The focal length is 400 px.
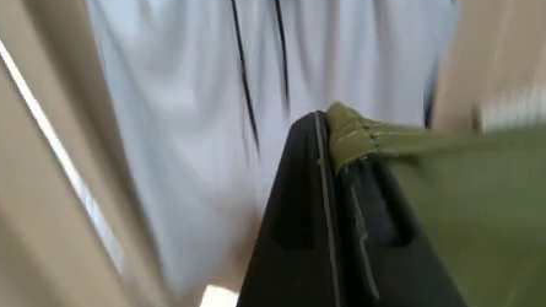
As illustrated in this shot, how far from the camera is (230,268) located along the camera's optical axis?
0.927m

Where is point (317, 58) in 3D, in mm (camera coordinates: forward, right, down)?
(437, 48, -104)

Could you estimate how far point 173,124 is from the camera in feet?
1.924

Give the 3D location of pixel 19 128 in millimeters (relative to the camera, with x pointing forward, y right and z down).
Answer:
(592, -359, -36)

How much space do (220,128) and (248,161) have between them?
0.060m

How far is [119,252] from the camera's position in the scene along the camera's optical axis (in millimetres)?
774

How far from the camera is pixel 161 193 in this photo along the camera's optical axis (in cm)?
72.8

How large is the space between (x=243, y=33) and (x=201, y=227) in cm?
45.3

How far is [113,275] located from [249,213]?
1.179ft

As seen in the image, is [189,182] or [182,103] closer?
[182,103]

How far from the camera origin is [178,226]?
2.569ft

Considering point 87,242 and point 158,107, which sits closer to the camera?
point 158,107

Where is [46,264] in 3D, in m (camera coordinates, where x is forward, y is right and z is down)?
(0.789, -0.425, 0.208)

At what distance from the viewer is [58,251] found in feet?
2.495

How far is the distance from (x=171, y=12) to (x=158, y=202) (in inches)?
14.61

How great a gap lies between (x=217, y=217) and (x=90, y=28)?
0.371 m

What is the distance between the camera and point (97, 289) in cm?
83.0

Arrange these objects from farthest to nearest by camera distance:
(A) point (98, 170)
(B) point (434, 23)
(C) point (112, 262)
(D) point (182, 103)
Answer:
(C) point (112, 262)
(A) point (98, 170)
(D) point (182, 103)
(B) point (434, 23)

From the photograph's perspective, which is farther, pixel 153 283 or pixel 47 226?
pixel 153 283

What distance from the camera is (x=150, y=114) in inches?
23.71

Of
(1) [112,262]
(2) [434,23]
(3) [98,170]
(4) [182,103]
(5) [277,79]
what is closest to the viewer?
(2) [434,23]

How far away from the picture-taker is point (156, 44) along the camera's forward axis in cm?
50.8
